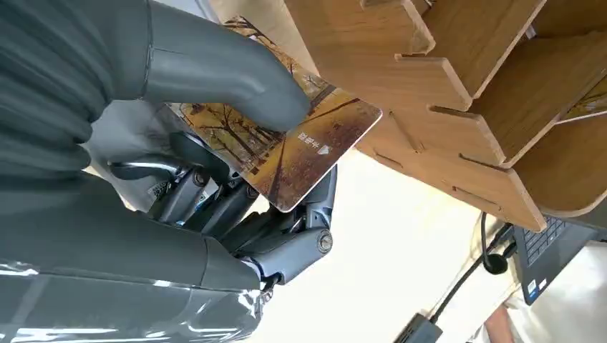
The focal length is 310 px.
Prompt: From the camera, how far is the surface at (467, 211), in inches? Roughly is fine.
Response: Depth: 13 in.

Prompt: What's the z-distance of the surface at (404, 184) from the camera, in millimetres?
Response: I'd estimate 267 mm.

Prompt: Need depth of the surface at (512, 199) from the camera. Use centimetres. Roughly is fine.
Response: Around 13 cm.

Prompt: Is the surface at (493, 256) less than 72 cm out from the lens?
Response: Yes.

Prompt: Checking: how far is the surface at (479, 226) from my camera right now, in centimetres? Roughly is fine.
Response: That's 34 cm.

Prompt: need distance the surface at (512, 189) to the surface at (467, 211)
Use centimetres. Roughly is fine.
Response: approx 22 cm

